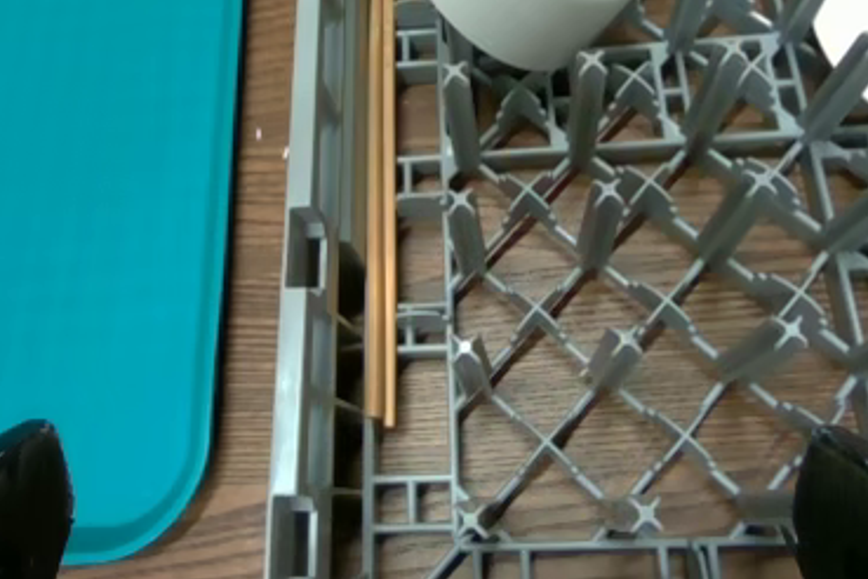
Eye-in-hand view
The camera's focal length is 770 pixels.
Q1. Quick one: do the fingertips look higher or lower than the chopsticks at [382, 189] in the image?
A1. Lower.

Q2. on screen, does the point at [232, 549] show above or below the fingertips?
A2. Below.

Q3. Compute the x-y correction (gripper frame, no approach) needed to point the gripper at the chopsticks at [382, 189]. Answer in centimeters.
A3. Left by 2.3 cm, then down by 7.6 cm.

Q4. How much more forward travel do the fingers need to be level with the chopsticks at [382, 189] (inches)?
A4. 9.6 in.

